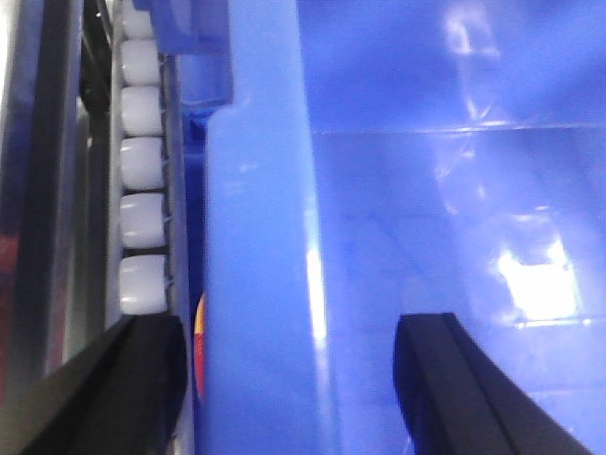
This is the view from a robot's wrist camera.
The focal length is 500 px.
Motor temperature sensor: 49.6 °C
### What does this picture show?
It shows a robot gripper's dark fingers on either side of the edge of a blue plastic object, next to a row of pale grey rollers.

### What's the range from the camera to the rollers at pixel column 142, row 163, in millimetres? Digits only.
286

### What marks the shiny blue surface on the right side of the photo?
It has bright, whitish reflections of light.

### Estimate the distance between the camera and pixel column 207, row 440. Measure in millimetres. Digits only.
86

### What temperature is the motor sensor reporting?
49.6 °C

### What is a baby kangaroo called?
A joey

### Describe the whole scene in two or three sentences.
A close-up view looks down on shiny blue plastic surfaces with a raised blue edge running up the middle. To the left is a row of pale grey, roller-like pieces set in a metal strip, with a bit of red and yellow peeking out beside the blue edge. Two dark, blurry gripper fingers reach in from the bottom.

### How far off is the rollers at pixel column 142, row 163 from pixel column 412, row 224, in millimetres? Digits only.
159

